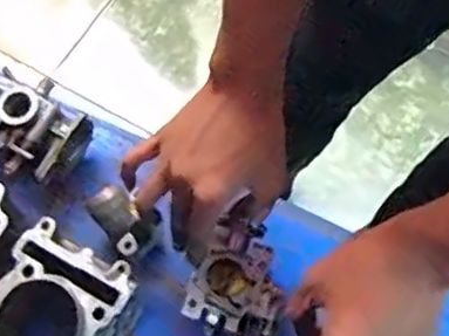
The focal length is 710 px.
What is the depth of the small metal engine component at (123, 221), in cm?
62.0
